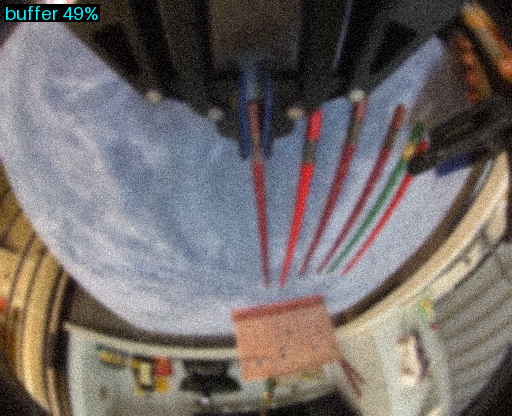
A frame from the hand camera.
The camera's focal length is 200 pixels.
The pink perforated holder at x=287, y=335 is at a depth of 286 mm.
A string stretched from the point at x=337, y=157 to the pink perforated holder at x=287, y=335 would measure 306 mm.
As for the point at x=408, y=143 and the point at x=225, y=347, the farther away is the point at x=225, y=347.
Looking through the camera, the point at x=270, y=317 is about 314 mm away.
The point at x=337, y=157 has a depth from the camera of 141 mm.
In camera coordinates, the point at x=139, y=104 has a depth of 91 mm.
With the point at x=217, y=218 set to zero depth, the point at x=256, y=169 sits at -26 mm.
